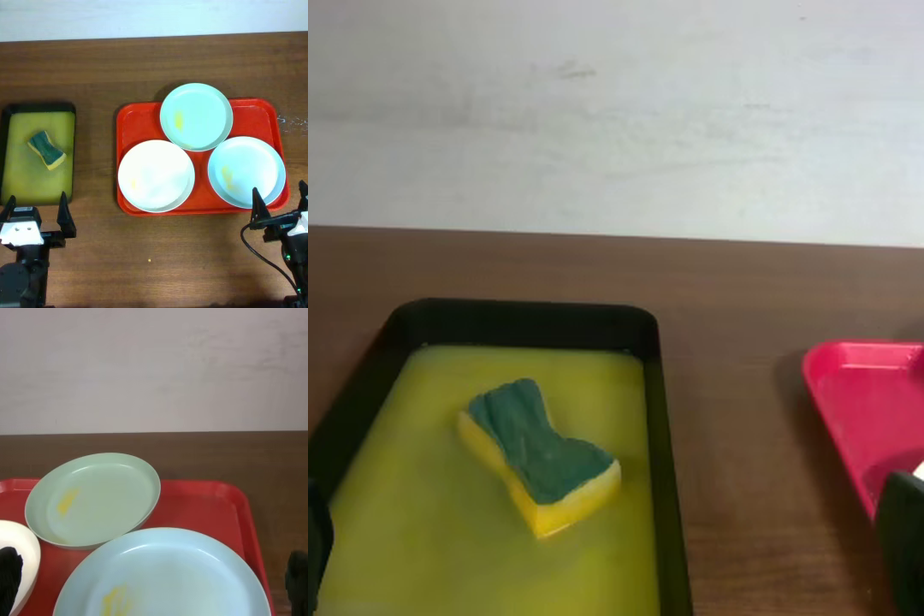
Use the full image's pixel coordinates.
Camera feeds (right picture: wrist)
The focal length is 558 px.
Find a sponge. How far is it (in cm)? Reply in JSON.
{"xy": [541, 454], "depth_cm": 29.0}
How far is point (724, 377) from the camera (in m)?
0.405
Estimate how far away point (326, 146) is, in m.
0.566
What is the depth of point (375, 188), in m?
0.589
